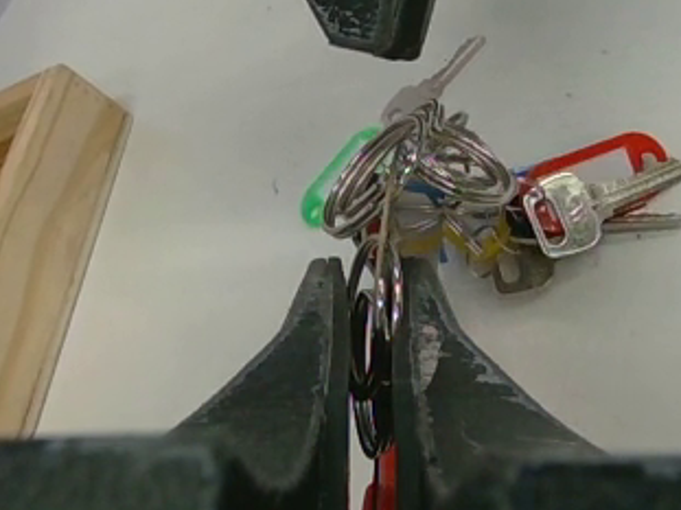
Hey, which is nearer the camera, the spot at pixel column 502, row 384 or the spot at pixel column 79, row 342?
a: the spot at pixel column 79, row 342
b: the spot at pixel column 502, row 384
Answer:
b
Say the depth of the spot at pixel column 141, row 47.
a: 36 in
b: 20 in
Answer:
b
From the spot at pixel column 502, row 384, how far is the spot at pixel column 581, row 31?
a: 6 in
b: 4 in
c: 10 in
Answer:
c
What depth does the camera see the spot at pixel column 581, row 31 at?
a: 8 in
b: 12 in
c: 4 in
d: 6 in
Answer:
b
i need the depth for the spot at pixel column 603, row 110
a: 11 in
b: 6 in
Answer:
a
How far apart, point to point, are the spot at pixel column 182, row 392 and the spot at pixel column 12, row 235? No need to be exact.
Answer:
5 in
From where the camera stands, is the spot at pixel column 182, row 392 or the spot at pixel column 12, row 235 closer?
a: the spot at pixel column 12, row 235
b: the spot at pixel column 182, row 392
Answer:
b
